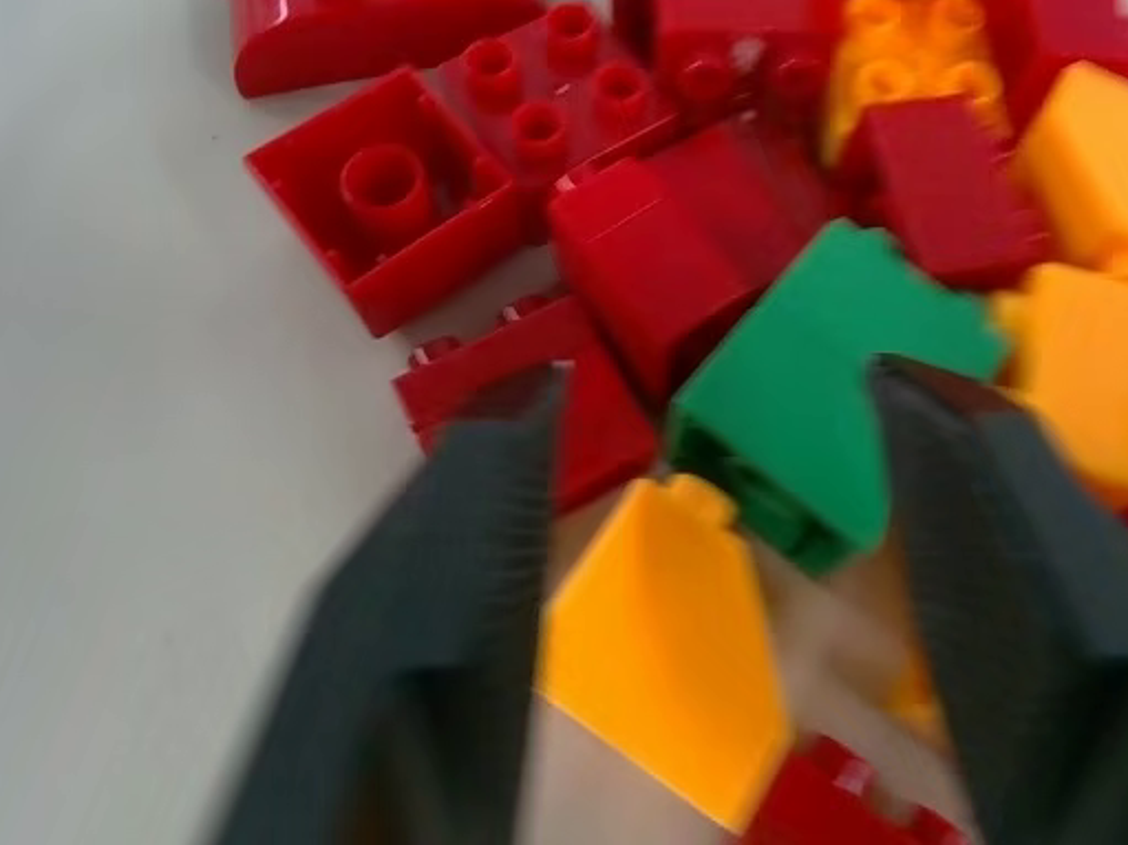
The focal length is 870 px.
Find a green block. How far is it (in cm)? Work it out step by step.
Pixel: (817, 382)
Opposite edges: (742, 519), (915, 269)
Size in the image = √((915 − 742)² + (519 − 269)²) = 304 px
Real size ≈ 4.4 cm
Distance = focal length × real size ÷ size in the image = 870 × 4.4 ÷ 304 = 12.6 cm
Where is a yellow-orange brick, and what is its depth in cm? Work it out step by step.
Pixel: (656, 645)
Opposite edges: (578, 561), (784, 706)
Size in the image = √((784 − 578)² + (706 − 561)²) = 252 px
Real size ≈ 3.0 cm
Distance = focal length × real size ÷ size in the image = 870 × 3.0 ÷ 252 = 10.4 cm
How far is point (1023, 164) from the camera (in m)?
0.15
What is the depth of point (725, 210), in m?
0.14
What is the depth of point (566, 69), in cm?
14.6
